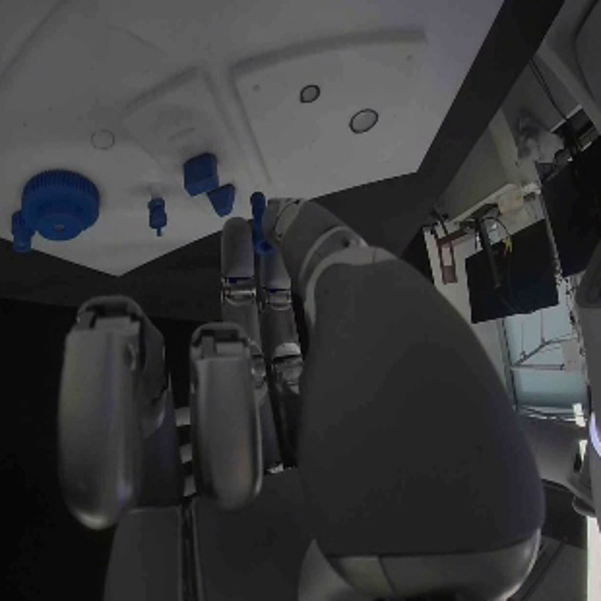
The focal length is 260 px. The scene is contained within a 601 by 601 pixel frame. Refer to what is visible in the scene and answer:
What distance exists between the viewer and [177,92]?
0.116 metres

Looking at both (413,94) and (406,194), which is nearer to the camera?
(413,94)

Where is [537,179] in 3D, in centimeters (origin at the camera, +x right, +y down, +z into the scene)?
(114.1, -49.5, 88.7)

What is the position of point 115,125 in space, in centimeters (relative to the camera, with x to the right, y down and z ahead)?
(-10.8, -8.1, 11.8)

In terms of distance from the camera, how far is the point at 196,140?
0.150 metres

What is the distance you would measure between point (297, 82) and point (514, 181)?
4.092 feet

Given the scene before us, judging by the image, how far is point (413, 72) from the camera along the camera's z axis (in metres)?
0.135

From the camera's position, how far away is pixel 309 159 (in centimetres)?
20.4

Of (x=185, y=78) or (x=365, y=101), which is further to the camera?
(x=365, y=101)

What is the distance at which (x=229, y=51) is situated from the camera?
4.22 inches

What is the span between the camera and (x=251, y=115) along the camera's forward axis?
145mm

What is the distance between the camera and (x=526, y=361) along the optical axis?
8.488ft

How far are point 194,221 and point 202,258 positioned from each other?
91 mm

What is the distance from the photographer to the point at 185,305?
502 millimetres

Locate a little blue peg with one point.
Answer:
(258,212)

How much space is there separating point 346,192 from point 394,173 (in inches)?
2.22

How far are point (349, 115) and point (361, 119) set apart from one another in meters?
0.012

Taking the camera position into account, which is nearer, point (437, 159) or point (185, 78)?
point (185, 78)
